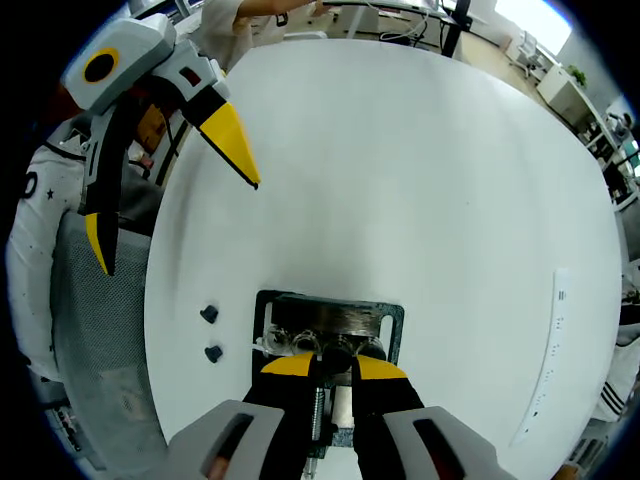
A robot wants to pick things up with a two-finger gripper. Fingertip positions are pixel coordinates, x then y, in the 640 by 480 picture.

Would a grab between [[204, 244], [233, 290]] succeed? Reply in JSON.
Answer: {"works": false, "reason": "misses"}

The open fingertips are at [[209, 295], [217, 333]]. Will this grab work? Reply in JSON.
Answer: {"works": true}

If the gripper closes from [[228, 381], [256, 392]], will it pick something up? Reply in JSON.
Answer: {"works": false, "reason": "misses"}

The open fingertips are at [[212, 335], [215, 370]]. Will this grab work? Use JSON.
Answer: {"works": true}

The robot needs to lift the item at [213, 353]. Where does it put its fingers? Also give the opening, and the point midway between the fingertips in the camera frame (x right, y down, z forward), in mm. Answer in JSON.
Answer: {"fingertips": [[205, 357], [227, 346]], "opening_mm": 36, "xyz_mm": [-121, 105, 186]}

